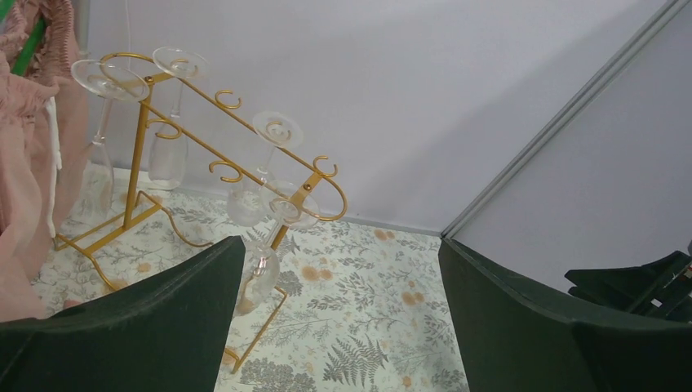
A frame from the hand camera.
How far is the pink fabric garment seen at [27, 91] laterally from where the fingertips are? That's 9.2 in to the left.
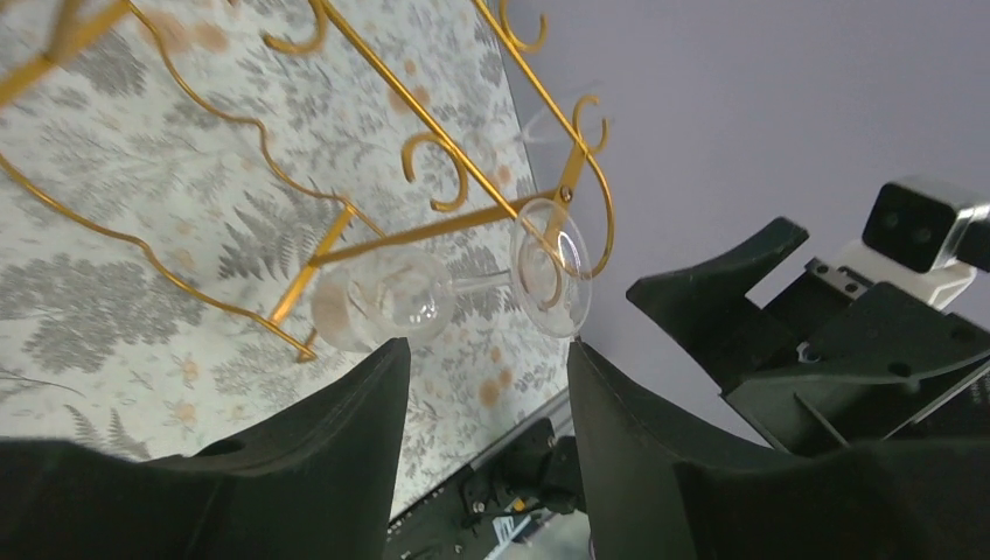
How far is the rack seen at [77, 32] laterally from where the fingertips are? That's 11.8 in to the left.
